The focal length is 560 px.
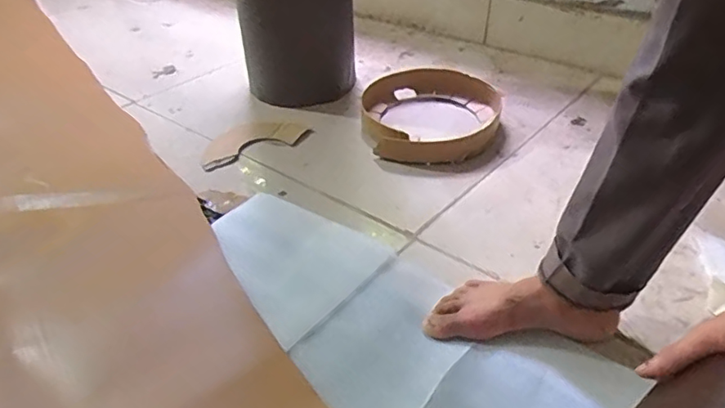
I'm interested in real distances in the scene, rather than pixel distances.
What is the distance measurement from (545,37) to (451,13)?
0.288 m

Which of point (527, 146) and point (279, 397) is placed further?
point (527, 146)

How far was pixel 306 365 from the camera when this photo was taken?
680 millimetres

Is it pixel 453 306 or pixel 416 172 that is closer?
pixel 453 306

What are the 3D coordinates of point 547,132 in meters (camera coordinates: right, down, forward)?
(0.389, -0.151, 1.171)

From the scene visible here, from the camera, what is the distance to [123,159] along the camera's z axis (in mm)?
1443

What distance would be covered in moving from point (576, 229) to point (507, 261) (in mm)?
229

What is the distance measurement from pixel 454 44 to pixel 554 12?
28.0cm

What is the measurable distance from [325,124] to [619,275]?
2.445 ft

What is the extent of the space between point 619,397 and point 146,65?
1393mm

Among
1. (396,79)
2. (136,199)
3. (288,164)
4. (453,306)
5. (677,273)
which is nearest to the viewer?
(453,306)

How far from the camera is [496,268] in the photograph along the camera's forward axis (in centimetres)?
83.8

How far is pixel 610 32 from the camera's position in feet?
4.790

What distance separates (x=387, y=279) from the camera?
0.799 metres

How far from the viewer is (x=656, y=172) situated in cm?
53.9

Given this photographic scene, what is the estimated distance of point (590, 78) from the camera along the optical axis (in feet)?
4.583

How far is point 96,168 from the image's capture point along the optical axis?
4.575 ft

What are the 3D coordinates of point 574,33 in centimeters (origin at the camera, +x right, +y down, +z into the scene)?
(56.4, -45.2, 148.5)

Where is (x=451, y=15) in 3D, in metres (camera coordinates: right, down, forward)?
(0.261, -0.550, 1.639)

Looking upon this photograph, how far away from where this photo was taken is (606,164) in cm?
58.1

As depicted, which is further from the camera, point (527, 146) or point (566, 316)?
point (527, 146)

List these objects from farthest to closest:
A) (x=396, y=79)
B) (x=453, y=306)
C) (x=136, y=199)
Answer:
(x=396, y=79) > (x=136, y=199) > (x=453, y=306)

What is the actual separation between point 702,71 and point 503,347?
377mm
